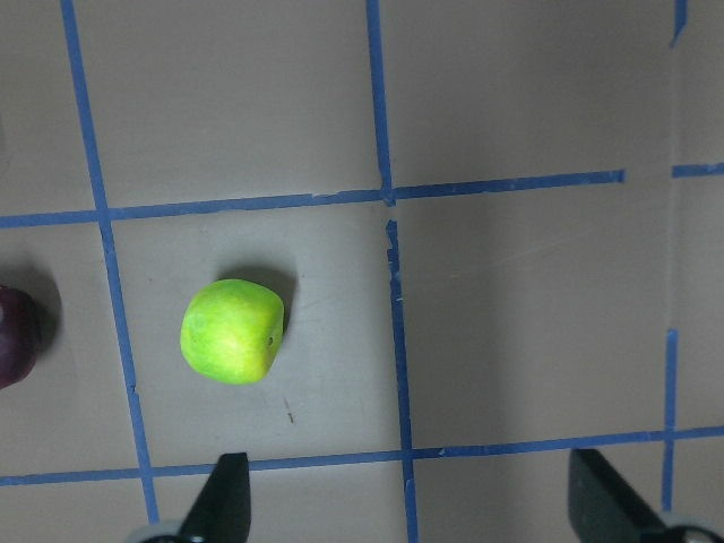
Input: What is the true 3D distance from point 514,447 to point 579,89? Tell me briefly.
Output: A string stretched from point 514,447 to point 579,89 would measure 315 mm.
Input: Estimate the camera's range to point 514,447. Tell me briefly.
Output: Measured from the camera, point 514,447 is 482 mm away.
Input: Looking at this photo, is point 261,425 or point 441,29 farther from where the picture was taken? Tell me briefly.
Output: Ranking point 261,425 and point 441,29 by depth, the farther comes out as point 261,425.
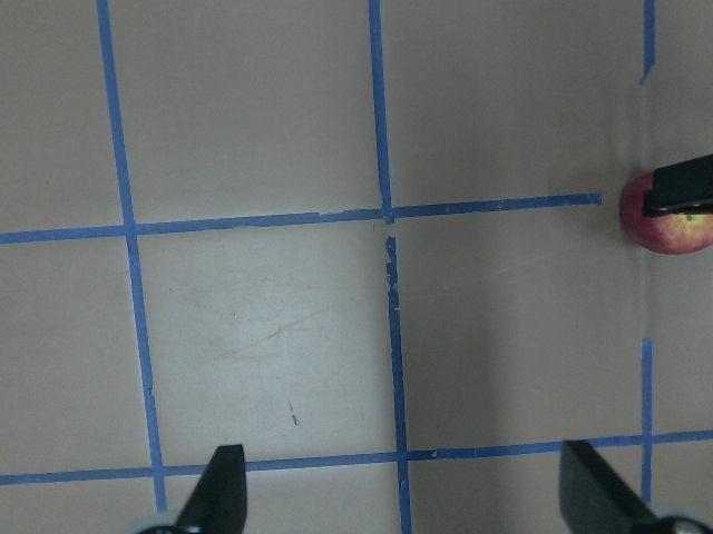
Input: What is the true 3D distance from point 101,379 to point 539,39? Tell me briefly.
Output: A string stretched from point 101,379 to point 539,39 would measure 514 mm.
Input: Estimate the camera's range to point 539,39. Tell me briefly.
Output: Measured from the camera, point 539,39 is 458 mm away.
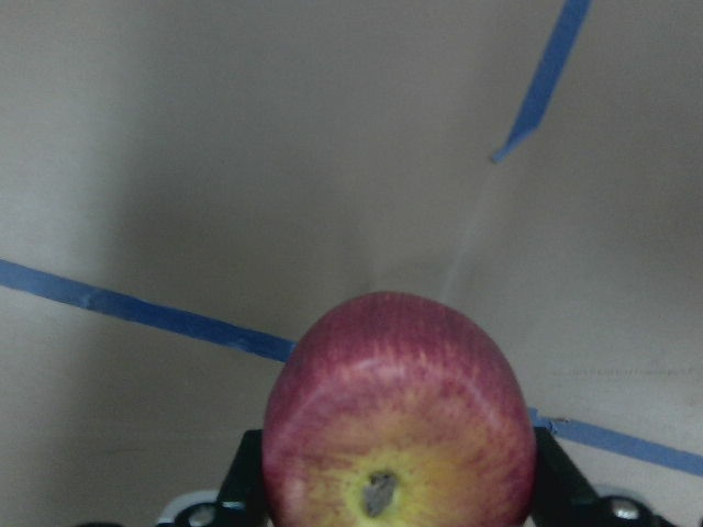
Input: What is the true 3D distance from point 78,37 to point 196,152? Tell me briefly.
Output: A string stretched from point 78,37 to point 196,152 would measure 51 mm.
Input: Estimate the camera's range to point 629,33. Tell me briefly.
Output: Measured from the camera, point 629,33 is 176 mm away.
